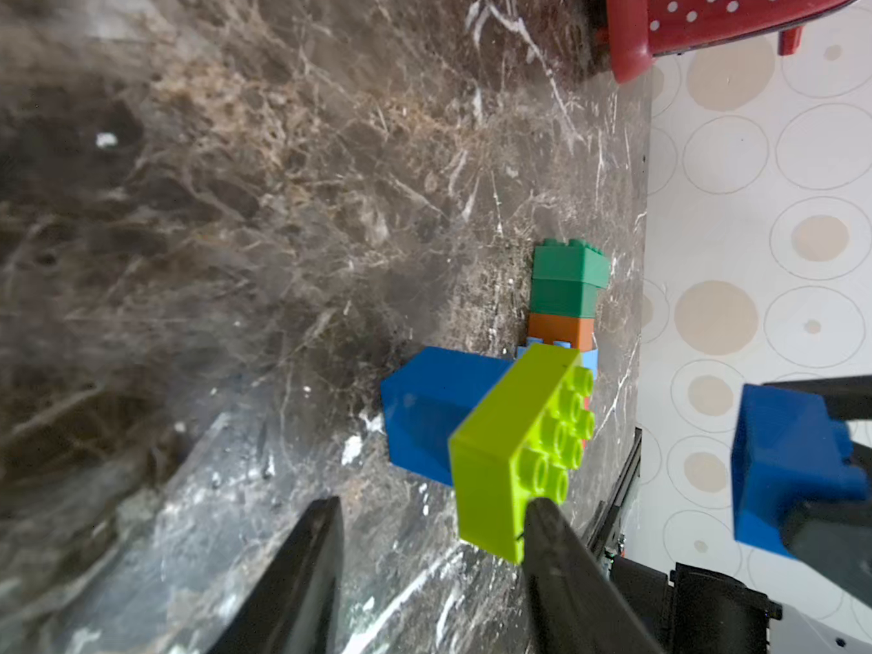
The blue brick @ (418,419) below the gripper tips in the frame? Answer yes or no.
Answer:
No.
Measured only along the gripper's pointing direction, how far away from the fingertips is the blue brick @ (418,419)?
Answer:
0.049m.
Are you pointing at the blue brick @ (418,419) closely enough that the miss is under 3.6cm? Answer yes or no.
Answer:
Yes.
